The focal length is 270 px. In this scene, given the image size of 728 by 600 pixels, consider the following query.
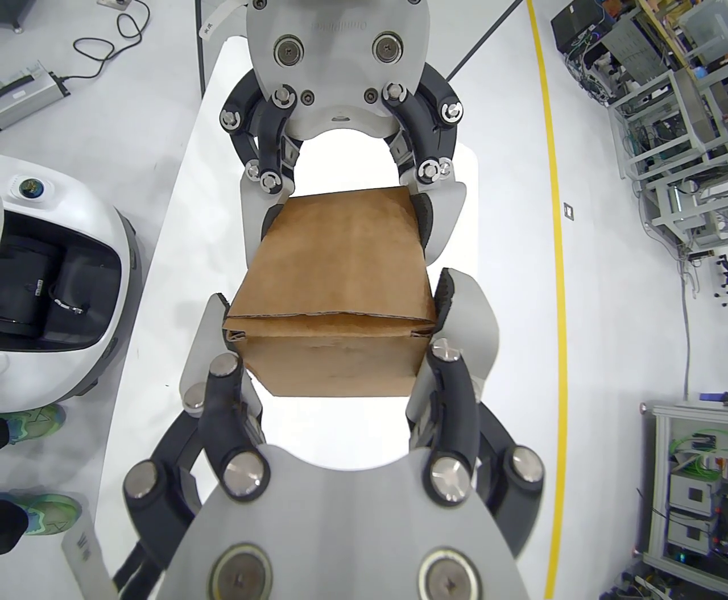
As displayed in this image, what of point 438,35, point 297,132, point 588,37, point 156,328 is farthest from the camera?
point 588,37

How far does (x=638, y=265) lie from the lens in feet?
7.577

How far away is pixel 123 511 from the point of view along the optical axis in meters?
0.322

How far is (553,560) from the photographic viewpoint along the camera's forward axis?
1.451m

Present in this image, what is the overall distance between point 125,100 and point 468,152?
1.200 metres

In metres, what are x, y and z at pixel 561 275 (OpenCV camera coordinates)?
(1.476, -0.130, 1.809)

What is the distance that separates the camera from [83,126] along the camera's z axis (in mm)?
872

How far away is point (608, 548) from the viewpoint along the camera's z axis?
1.660 m

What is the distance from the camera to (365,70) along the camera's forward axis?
0.112m

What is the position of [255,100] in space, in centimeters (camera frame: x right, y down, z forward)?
(-4.5, -9.5, 13.0)

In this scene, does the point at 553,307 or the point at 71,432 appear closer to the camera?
the point at 71,432

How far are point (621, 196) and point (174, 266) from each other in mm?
3584

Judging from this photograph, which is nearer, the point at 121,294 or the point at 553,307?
the point at 121,294

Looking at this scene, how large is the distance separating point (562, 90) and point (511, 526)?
343.5 centimetres

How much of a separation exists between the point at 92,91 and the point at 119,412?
3.944ft

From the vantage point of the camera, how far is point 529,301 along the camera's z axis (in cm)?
164.7

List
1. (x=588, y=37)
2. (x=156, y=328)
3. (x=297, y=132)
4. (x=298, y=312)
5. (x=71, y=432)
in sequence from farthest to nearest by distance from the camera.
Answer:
(x=588, y=37) > (x=71, y=432) > (x=156, y=328) > (x=297, y=132) > (x=298, y=312)

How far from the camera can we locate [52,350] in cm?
58.0

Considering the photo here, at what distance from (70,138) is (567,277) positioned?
2.680m

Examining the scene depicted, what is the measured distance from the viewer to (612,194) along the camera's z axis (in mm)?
2281

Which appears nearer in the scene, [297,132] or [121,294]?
[297,132]

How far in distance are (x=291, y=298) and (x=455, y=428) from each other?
6.9 centimetres

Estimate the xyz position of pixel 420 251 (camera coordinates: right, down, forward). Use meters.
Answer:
(0.030, -0.018, 0.117)
